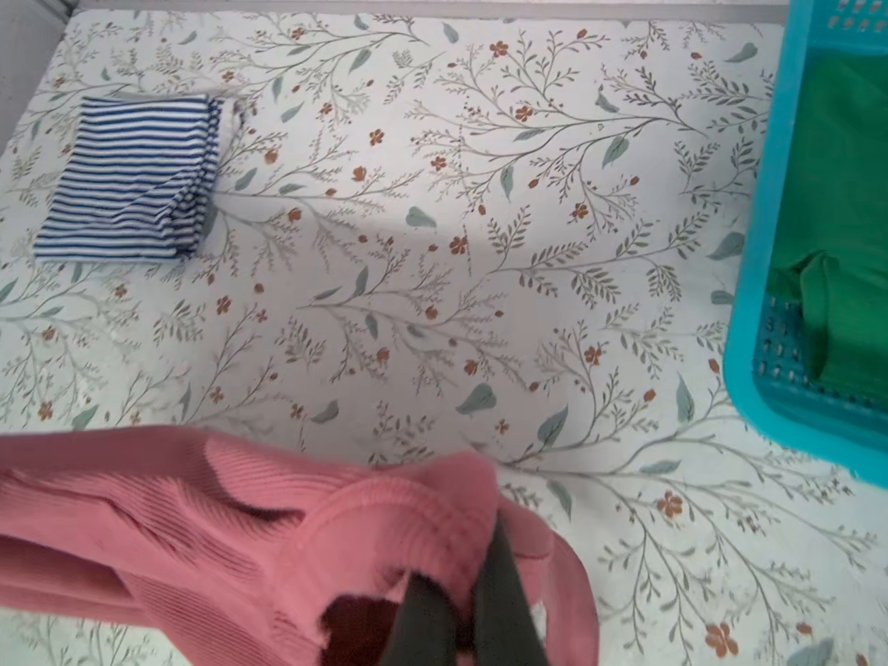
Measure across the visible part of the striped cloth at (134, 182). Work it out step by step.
Physical size ≈ 16.9 cm
Edge pixels: (112, 261), (158, 98)
Size in pixels = √((158 - 112)² + (261 - 98)²) = 169 px
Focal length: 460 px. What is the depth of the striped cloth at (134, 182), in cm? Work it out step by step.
Depth = focal length · physical size / size in pixels = 460 · 16.9 / 169 = 46.0 cm
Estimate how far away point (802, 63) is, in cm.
27.2
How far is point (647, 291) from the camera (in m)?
0.359
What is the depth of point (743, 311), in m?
0.242
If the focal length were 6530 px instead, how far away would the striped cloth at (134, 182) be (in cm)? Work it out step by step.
Depth = focal length · physical size / size in pixels = 6530 · 16.9 / 169 = 653.0 cm
